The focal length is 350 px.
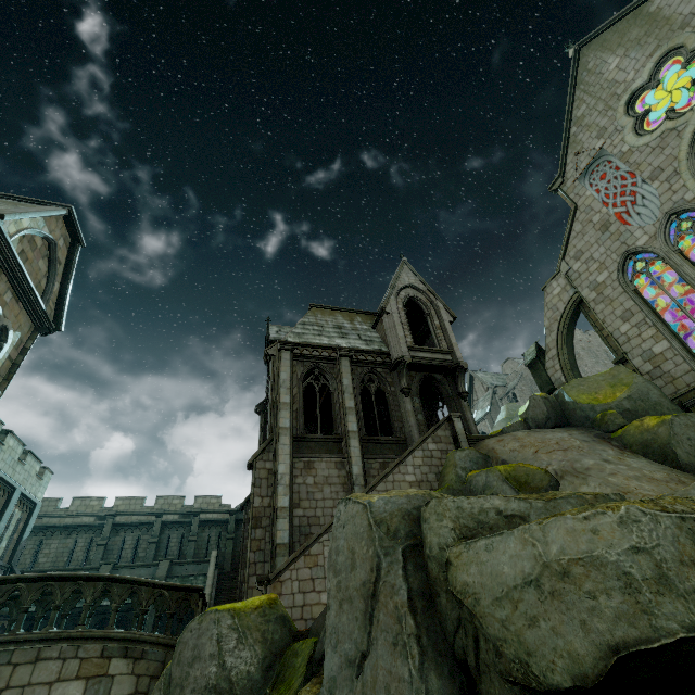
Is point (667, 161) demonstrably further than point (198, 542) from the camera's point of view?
No

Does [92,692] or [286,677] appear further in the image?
[92,692]

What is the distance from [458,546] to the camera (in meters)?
4.41

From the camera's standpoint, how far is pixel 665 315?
20109 millimetres

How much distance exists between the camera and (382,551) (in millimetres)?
5641

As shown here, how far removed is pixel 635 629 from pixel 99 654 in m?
11.2

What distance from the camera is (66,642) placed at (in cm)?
828

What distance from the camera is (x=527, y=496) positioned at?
5.23 m

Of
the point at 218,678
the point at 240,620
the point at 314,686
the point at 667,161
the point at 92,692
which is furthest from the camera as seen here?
the point at 667,161

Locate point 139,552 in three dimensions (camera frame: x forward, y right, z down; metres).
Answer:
(26.84, -16.06, 15.81)

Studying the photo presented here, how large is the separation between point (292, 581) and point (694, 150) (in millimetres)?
23138

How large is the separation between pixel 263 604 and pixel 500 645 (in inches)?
239

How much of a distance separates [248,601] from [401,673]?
4.84 metres

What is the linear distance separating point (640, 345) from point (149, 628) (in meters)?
31.0

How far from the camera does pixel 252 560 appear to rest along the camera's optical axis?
42.0 ft

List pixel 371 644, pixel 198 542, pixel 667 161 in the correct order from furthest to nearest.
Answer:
pixel 198 542 → pixel 667 161 → pixel 371 644

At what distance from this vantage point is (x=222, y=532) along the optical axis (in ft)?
95.7

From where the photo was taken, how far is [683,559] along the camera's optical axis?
2861 millimetres

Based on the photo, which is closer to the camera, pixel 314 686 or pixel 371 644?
pixel 371 644

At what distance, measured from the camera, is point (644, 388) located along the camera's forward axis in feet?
46.0

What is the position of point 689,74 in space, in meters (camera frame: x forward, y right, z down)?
(18.86, 18.54, -14.82)

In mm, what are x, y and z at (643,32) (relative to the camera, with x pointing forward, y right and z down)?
(17375, 14796, -15773)

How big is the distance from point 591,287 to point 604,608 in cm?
1986
